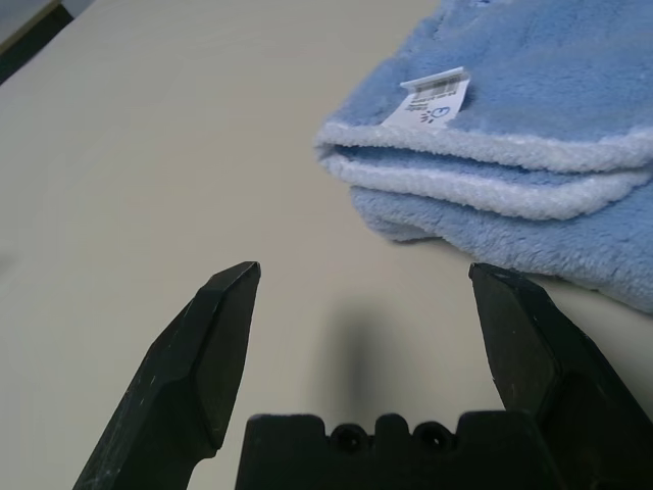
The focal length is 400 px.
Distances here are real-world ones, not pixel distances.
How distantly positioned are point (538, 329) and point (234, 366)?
71 millimetres

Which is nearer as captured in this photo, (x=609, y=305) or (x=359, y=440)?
(x=359, y=440)

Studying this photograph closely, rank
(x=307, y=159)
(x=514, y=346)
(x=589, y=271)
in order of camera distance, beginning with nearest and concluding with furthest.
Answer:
(x=514, y=346) → (x=589, y=271) → (x=307, y=159)

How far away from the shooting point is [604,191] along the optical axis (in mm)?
119

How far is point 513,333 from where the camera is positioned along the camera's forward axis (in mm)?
94

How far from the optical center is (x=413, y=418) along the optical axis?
0.484 feet

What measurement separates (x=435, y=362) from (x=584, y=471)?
3.41 inches

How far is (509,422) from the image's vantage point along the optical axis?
0.06m

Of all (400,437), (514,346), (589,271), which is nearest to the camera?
(400,437)

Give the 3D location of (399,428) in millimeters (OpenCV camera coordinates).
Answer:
(12, 29, 64)

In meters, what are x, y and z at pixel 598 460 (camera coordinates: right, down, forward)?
(0.048, 0.037, 0.069)

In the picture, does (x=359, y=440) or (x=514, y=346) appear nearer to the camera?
(x=359, y=440)

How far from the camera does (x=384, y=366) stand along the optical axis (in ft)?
0.54

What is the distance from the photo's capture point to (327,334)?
7.14 inches

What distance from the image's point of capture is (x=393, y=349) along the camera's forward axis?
0.17 meters

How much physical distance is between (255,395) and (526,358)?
12.0 centimetres

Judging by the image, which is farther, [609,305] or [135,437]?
[609,305]

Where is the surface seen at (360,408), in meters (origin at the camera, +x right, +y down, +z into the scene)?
(0.015, 0.063, 0.155)

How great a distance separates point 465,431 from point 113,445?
0.06m

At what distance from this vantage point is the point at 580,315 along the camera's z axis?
15.0 cm

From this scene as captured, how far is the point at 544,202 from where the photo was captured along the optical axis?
0.398 feet

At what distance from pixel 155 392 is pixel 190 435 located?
0.01 meters
